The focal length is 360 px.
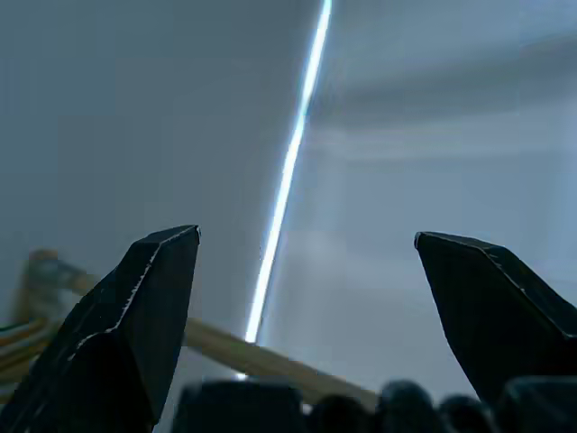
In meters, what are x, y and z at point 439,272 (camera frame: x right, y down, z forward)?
(0.041, 0.016, 0.093)

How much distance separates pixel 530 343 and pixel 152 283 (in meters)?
0.069

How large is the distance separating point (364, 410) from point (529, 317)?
3.3 cm

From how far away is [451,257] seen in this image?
87 millimetres

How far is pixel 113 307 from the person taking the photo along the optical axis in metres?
0.060

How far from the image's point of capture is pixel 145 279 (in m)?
0.066

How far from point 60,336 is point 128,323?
1.0cm

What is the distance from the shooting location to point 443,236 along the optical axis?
0.093m

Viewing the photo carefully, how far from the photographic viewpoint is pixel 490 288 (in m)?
0.071

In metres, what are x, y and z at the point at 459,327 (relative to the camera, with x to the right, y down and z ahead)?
(0.041, 0.027, 0.084)

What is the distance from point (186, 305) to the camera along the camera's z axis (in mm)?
90

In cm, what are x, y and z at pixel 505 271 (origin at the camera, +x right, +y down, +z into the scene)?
(4.3, 1.1, 6.9)

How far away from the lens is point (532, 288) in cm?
6.5

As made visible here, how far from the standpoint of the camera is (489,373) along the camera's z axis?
2.86 inches

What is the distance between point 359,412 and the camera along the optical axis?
5.7 cm
